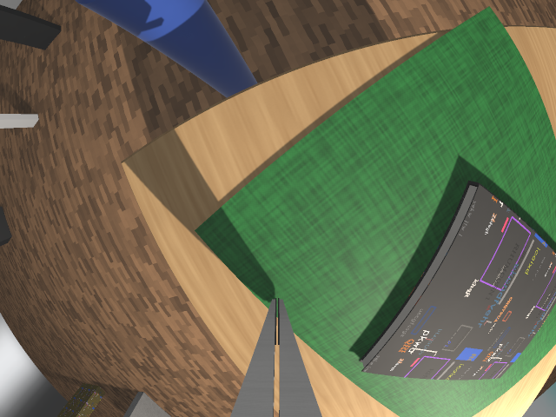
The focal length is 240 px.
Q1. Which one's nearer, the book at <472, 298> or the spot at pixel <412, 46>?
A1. the spot at pixel <412, 46>

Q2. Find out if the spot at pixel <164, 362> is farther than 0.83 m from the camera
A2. yes

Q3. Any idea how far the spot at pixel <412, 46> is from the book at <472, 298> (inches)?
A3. 7.3 in

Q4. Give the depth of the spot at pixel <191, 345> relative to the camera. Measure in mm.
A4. 1063 mm

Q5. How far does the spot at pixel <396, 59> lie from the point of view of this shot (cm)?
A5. 11.6 cm

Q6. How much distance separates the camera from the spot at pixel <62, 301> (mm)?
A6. 1124 mm

